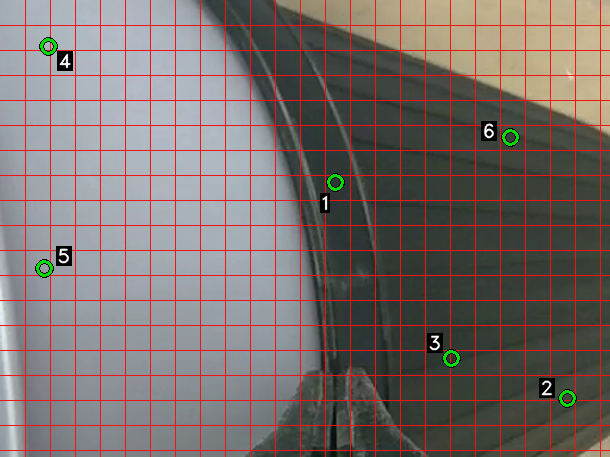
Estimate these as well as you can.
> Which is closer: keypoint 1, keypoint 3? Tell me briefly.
Keypoint 1 is in front.
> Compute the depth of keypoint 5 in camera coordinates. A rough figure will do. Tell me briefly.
About 112 millimetres from the camera.
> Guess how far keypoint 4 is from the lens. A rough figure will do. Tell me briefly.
Estimated at 126 millimetres.
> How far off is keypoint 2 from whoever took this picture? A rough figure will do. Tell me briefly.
Somewhere near 233 millimetres.
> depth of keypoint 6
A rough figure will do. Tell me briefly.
Its depth is about 231 millimetres.
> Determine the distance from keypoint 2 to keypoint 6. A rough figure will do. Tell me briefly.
Straight line: 84 millimetres.
